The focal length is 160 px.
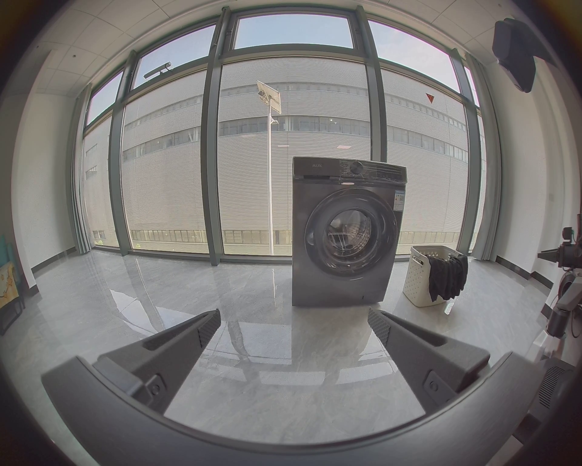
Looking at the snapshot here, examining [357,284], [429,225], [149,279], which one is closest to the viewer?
[357,284]

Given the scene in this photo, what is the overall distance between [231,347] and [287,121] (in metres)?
1.63

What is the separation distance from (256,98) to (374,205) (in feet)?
4.48

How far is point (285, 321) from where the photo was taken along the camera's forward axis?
0.80m

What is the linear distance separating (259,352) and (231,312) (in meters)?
0.33

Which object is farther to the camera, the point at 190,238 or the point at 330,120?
the point at 190,238

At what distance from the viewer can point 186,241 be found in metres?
1.52

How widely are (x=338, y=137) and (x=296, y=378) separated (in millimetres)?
1636

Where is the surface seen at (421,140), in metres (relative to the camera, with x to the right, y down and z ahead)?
(1.298, -0.922, 1.132)

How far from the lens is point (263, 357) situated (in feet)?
1.92

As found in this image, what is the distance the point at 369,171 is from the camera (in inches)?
26.25

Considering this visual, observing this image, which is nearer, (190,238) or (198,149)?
(198,149)

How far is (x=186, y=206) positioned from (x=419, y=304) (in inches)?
83.62

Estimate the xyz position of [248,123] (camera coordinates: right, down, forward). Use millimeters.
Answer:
(-378, -974, 1204)

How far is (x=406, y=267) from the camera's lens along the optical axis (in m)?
1.32

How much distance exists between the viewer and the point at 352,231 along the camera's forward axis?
2.561ft

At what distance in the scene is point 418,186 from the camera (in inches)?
50.28

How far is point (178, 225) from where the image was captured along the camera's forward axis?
4.842 feet

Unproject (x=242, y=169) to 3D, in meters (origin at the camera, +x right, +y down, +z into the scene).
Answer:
(-0.433, -0.572, 1.321)

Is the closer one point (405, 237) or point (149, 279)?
point (149, 279)

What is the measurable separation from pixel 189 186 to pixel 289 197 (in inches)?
39.18

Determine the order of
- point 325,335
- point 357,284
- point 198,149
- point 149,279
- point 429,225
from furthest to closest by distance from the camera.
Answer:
point 429,225
point 198,149
point 149,279
point 357,284
point 325,335

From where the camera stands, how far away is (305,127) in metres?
1.20
